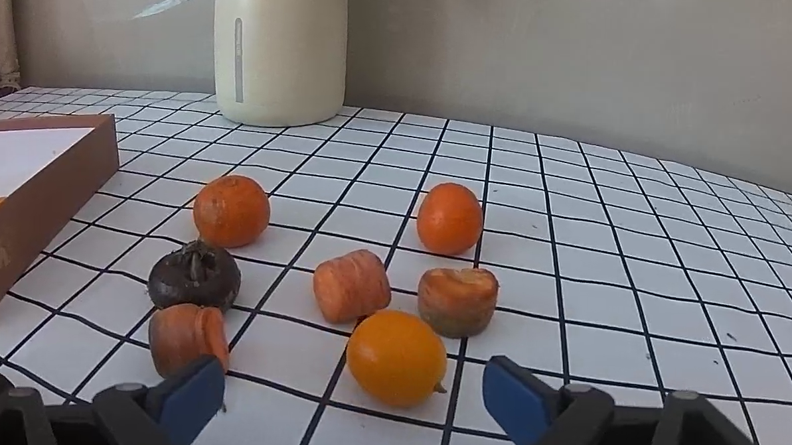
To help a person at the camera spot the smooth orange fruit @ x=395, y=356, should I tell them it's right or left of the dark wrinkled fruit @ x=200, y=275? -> right
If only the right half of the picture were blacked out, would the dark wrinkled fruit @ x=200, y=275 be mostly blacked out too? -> no
